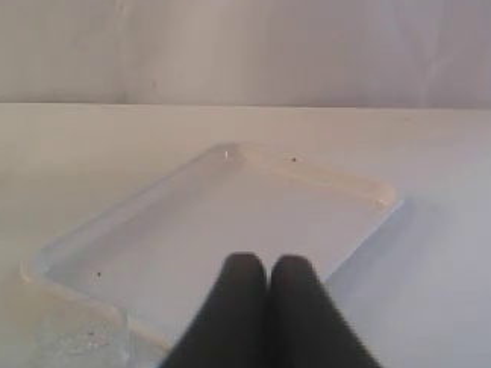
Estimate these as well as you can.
To put the white tray at <149, 255> at the image centre by turning the camera, should the camera turn left or right?
1) left
2) right
=> 1) left
If you faced the camera, which of your ears, right or left, would be nearer to the white tray at <149, 255>?
1) right
2) left
=> 1) right
